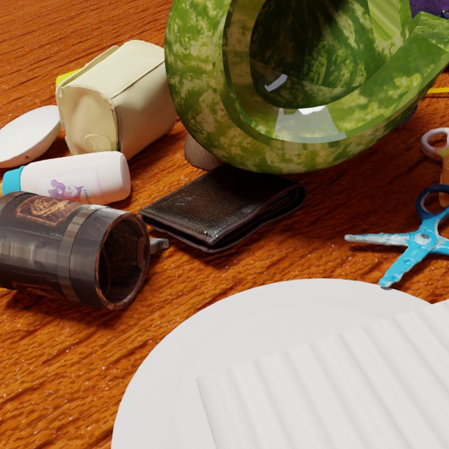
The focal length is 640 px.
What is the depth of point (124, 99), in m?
0.63
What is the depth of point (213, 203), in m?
0.55
